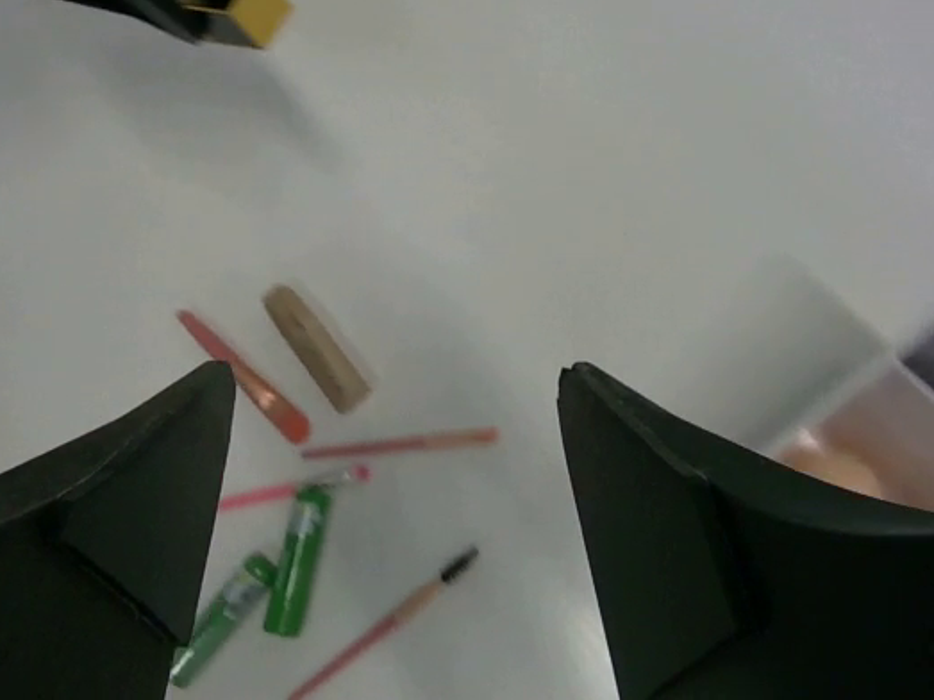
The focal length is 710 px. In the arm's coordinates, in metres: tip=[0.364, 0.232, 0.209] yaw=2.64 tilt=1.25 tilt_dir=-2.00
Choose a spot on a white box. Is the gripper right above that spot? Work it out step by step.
White box: pixel (893, 415)
Where the gripper would land: (488, 487)
Gap right in the picture ≈ 0.156 m
Gap up in the picture ≈ 0.013 m
Picture right, in the arm's axes = (cos(yaw), sin(yaw)) = (cos(2.64), sin(2.64)) = (-0.877, 0.481)
Picture up, in the arm's axes = (-sin(yaw), cos(yaw)) = (-0.481, -0.877)
Move = gap right × picture right + gap up × picture up = 0.156 × (-0.877, 0.481) + 0.013 × (-0.481, -0.877) = (-0.143, 0.064) m
New position = tip + move = (0.364, 0.232) + (-0.143, 0.064) = (0.221, 0.296) m
Length of the move = √((-0.143)² + 0.064²) = 0.157 m
Lined up (within 0.02 m)? 0.157 ≥ 0.02, so no
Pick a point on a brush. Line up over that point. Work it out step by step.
Brush: pixel (386, 620)
Where the gripper would land: (488, 487)
Gap right in the picture ≈ -0.052 m
Gap up in the picture ≈ -0.061 m
Picture right, in the arm's axes = (cos(yaw), sin(yaw)) = (cos(2.64), sin(2.64)) = (-0.877, 0.481)
Picture up, in the arm's axes = (-sin(yaw), cos(yaw)) = (-0.481, -0.877)
Move = gap right × picture right + gap up × picture up = -0.052 × (-0.877, 0.481) + (-0.061) × (-0.481, -0.877) = (0.075, 0.028) m
New position = tip + move = (0.364, 0.232) + (0.075, 0.028) = (0.439, 0.260) m
Length of the move = √(0.075² + 0.028²) = 0.080 m
Lined up already (within 0.02 m)? 0.080 ≥ 0.02, so no
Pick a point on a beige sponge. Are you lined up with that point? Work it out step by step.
Beige sponge: pixel (833, 459)
Where the gripper would land: (488, 487)
Gap right in the picture ≈ 0.155 m
Gap up in the picture ≈ 0.004 m
Picture right, in the arm's axes = (cos(yaw), sin(yaw)) = (cos(2.64), sin(2.64)) = (-0.877, 0.481)
Picture up, in the arm's axes = (-sin(yaw), cos(yaw)) = (-0.481, -0.877)
Move = gap right × picture right + gap up × picture up = 0.155 × (-0.877, 0.481) + 0.004 × (-0.481, -0.877) = (-0.138, 0.071) m
New position = tip + move = (0.364, 0.232) + (-0.138, 0.071) = (0.226, 0.303) m
Length of the move = √((-0.138)² + 0.071²) = 0.155 m
Lined up (within 0.02 m)? 0.155 ≥ 0.02, so no
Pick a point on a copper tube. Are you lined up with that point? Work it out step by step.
Copper tube: pixel (318, 350)
Where the gripper would land: (488, 487)
Gap right in the picture ≈ -0.085 m
Gap up in the picture ≈ 0.071 m
Picture right, in the arm's axes = (cos(yaw), sin(yaw)) = (cos(2.64), sin(2.64)) = (-0.877, 0.481)
Picture up, in the arm's axes = (-sin(yaw), cos(yaw)) = (-0.481, -0.877)
Move = gap right × picture right + gap up × picture up = -0.085 × (-0.877, 0.481) + 0.071 × (-0.481, -0.877) = (0.040, -0.103) m
New position = tip + move = (0.364, 0.232) + (0.040, -0.103) = (0.404, 0.129) m
Length of the move = √(0.040² + (-0.103)²) = 0.110 m
Lined up (within 0.02 m)? 0.110 ≥ 0.02, so no
